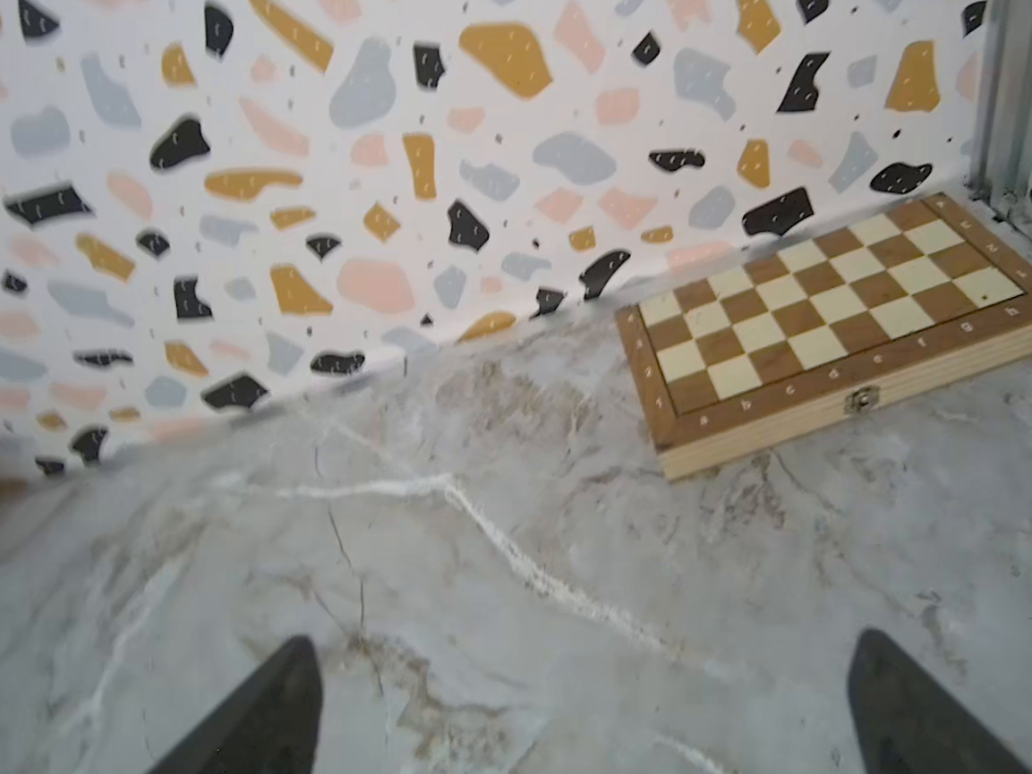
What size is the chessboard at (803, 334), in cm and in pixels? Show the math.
Actual size ≈ 23.7 cm
Opposite edges: (639, 393), (1022, 258)
Size in the image = √((1022 − 639)² + (393 − 258)²) = 406 px
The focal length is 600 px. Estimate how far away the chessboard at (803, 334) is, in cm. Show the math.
Depth = focal length × actual size ÷ size in the image = 600 × 23.7 ÷ 406 = 35.0 cm
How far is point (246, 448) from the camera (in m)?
0.489
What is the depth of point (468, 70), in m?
0.402
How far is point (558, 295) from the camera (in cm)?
51.7
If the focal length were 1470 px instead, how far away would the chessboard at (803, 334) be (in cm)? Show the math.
Depth = focal length × actual size ÷ size in the image = 1470 × 23.7 ÷ 406 = 85.8 cm
